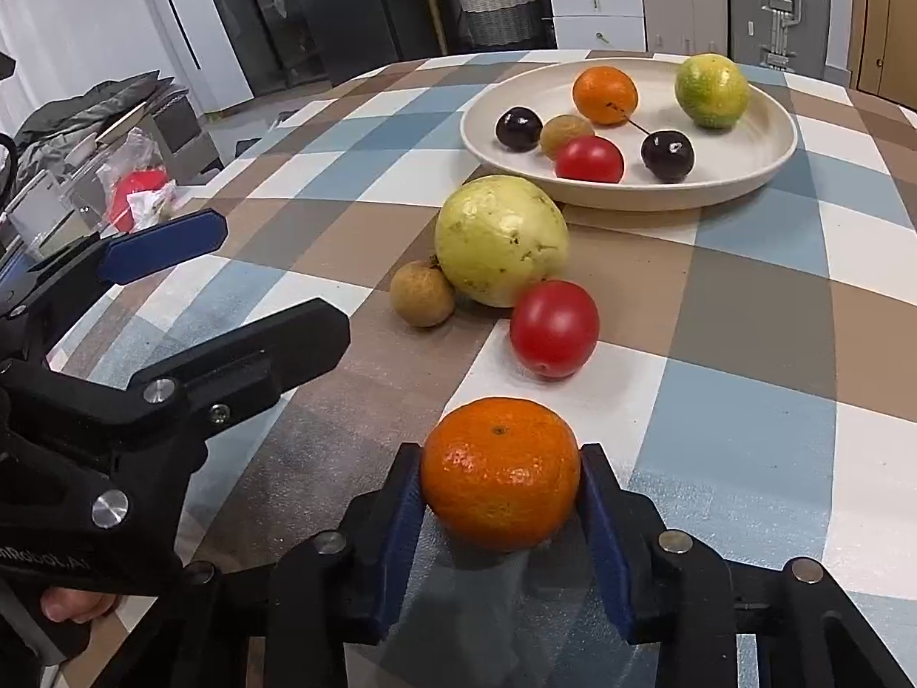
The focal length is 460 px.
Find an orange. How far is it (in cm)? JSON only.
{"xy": [500, 474], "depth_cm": 10.7}
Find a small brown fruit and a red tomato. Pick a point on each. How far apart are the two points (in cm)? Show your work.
Small brown fruit: pixel (422, 294), depth ≈ 18.7 cm
Red tomato: pixel (554, 328), depth ≈ 15.9 cm
Offset in the image plane ≈ 5.4 cm
Depth offset = 18.7 − 15.9 = 2.8 cm
Distance = √(offset in the image plane² + depth offset²) = √(5.4² + 2.8²) = 6.1 cm
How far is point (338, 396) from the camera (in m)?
0.19
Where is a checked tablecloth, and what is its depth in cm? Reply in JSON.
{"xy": [848, 426], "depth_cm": 13.6}
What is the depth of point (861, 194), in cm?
21.7
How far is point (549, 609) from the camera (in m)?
0.12
